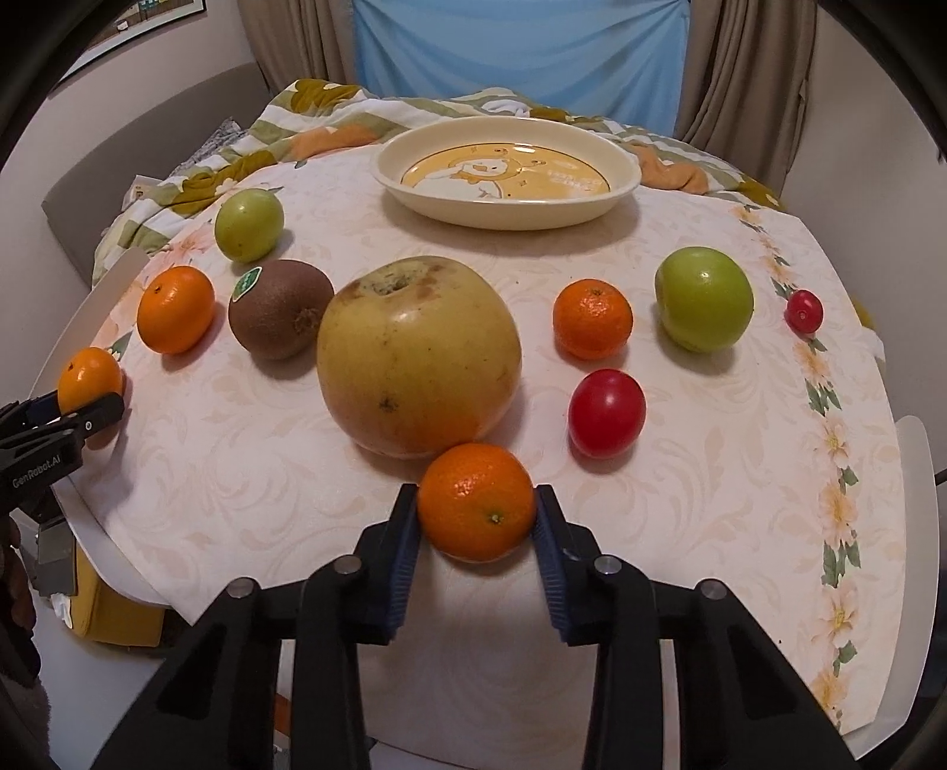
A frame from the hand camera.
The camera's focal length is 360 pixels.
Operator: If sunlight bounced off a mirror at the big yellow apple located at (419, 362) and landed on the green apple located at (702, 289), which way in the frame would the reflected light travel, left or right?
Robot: right
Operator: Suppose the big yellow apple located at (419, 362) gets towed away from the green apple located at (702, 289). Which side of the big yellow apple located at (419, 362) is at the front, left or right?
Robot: left
